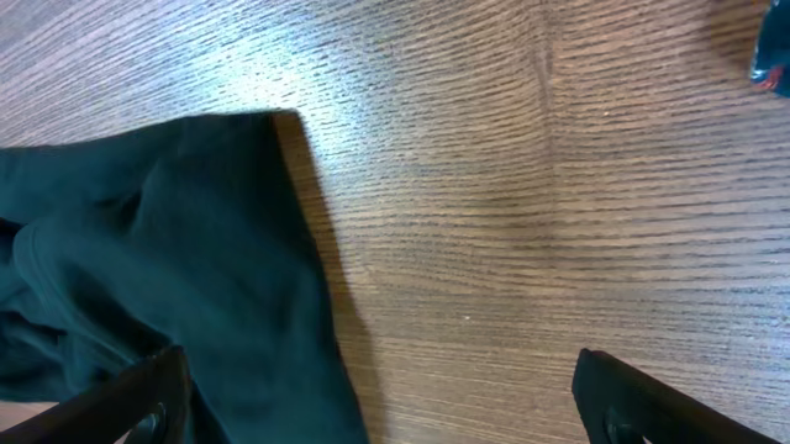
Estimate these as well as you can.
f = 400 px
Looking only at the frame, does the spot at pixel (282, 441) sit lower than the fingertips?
Yes.
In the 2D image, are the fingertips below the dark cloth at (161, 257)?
Yes.
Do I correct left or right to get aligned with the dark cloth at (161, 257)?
For the dark cloth at (161, 257), it's left.
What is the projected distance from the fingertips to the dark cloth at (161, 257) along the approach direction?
The dark cloth at (161, 257) is 7.3 centimetres ahead.
